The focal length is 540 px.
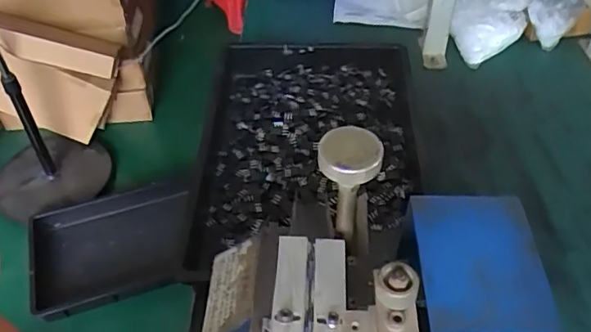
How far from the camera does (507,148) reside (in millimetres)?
1000

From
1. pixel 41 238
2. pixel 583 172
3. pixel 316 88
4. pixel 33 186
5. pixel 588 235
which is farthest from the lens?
pixel 33 186

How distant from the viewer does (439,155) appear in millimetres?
1032

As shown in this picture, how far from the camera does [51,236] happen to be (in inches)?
67.67

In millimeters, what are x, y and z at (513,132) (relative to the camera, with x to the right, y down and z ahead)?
(413, -63, 1025)

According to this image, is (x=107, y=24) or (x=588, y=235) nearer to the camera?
(x=588, y=235)

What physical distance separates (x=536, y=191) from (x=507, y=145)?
0.401 feet

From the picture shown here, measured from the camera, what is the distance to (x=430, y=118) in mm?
1130

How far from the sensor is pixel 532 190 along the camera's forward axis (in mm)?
915

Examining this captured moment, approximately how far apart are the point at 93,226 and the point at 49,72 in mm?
533

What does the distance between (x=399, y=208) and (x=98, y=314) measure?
3.323 ft

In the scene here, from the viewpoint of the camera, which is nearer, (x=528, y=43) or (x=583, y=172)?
(x=583, y=172)

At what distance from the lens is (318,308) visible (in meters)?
0.411

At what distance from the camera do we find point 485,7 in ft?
4.137

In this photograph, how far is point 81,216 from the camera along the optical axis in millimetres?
1783

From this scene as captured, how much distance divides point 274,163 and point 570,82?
662 mm

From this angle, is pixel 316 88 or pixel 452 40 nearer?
pixel 316 88

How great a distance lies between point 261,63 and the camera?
113.5 centimetres

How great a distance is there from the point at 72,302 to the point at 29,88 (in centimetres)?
76.8

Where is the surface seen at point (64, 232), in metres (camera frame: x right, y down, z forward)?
(-0.747, 0.216, 1.749)

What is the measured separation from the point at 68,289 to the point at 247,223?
0.971m

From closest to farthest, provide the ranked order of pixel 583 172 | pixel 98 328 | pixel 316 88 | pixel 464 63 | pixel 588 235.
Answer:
1. pixel 588 235
2. pixel 583 172
3. pixel 316 88
4. pixel 464 63
5. pixel 98 328

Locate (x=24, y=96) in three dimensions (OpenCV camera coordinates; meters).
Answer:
(-0.911, -0.233, 1.823)
